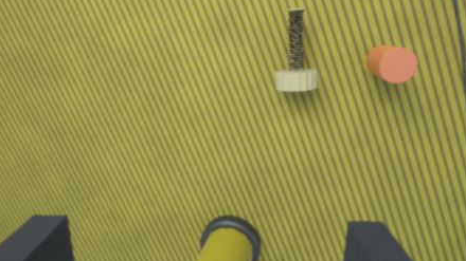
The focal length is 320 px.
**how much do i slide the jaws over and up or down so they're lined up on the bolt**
Right: 7.4 cm, then up: 2.7 cm

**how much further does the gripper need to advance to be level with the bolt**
Approx. 28.4 cm

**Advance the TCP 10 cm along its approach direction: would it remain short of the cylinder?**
Yes

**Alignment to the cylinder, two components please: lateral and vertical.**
Right: 15.4 cm, then up: 4.0 cm

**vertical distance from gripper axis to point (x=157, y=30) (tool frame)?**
Up: 7.3 cm

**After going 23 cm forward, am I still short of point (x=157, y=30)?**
Yes

